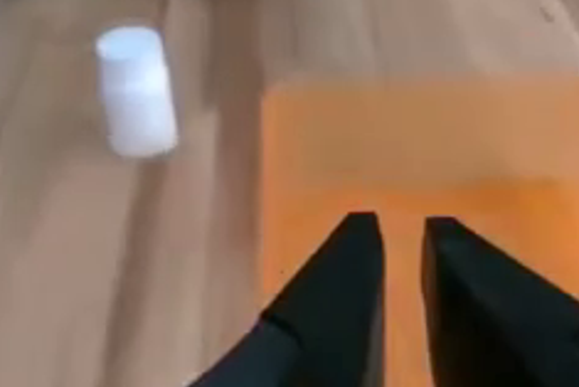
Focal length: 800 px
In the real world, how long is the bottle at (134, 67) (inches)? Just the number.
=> 3.0
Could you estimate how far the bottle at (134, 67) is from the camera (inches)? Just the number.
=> 17.8
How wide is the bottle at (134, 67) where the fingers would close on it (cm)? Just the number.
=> 4.1
